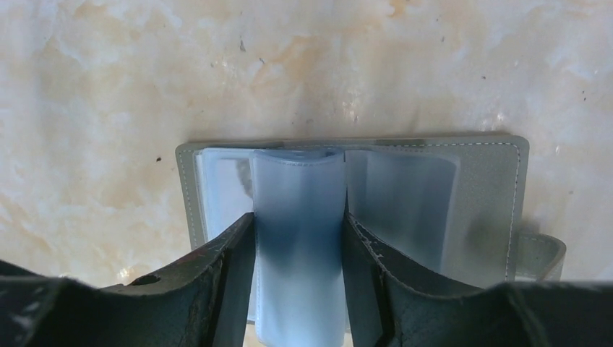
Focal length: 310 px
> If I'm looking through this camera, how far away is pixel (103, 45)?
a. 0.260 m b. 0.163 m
b
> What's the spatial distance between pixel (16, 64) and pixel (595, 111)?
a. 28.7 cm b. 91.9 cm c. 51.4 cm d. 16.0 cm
a
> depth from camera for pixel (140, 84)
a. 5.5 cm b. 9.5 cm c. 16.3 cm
c
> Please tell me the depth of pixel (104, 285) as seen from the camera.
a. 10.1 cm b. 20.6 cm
b
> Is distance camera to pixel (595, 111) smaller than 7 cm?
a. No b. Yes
a
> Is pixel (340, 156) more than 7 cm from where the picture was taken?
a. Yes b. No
a
